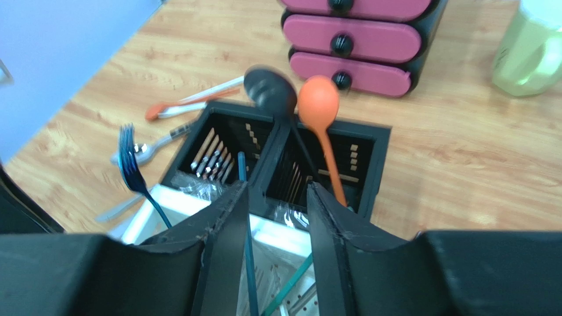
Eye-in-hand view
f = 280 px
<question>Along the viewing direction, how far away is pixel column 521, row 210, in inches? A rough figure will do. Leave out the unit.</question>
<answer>12</answer>
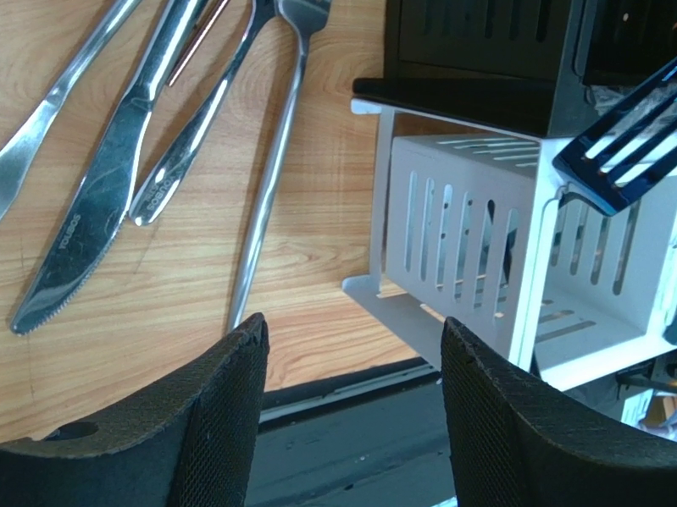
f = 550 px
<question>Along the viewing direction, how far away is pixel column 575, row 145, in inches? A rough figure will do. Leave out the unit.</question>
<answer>7</answer>
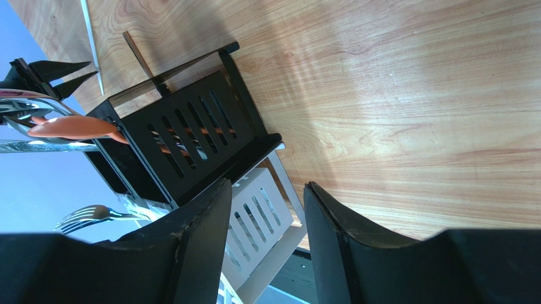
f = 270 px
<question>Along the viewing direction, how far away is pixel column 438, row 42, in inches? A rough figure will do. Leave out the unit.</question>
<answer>6</answer>
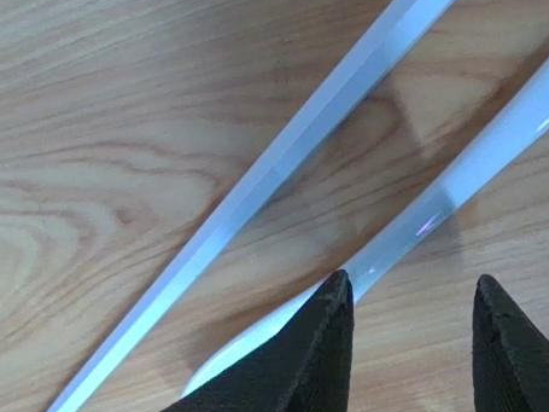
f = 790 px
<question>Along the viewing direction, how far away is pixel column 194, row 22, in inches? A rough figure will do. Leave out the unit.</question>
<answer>5</answer>
